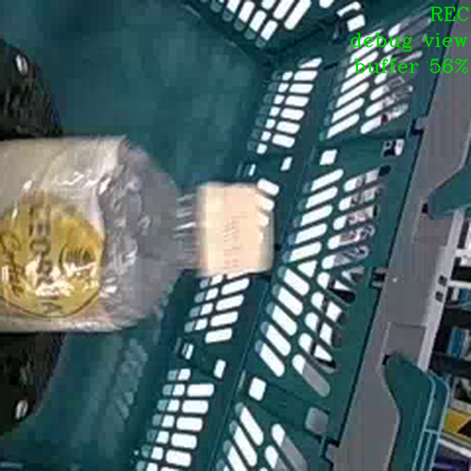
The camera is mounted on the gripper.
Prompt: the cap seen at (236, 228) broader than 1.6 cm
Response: Yes

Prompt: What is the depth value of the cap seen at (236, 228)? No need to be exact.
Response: Looks like 15 cm.

